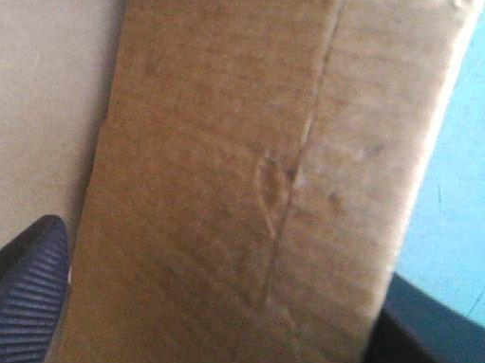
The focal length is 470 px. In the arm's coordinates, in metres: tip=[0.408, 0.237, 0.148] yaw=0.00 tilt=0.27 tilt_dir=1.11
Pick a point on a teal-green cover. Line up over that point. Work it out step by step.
Teal-green cover: at (447, 159)
Where the gripper would land: (185, 250)
Error right in the image ≈ 0.120 m
Error up in the image ≈ 0.012 m
Image right, in the arm's axes = (cos(yaw), sin(yaw)) = (cos(0.00), sin(0.00)) = (1.000, 0.000)
Image up, in the arm's axes = (-sin(yaw), cos(yaw)) = (0.000, 1.000)
Move = error right × image right + error up × image up = 0.120 × (1.000, 0.000) + 0.012 × (0.000, 1.000) = (0.120, 0.012) m
Target = tip + move = (0.408, 0.237) + (0.120, 0.012) = (0.528, 0.249) m
Distance to move = √(0.120² + 0.012²) = 0.121 m
Lined up before the move (within 0.02 m)? 0.121 ≥ 0.02, so no
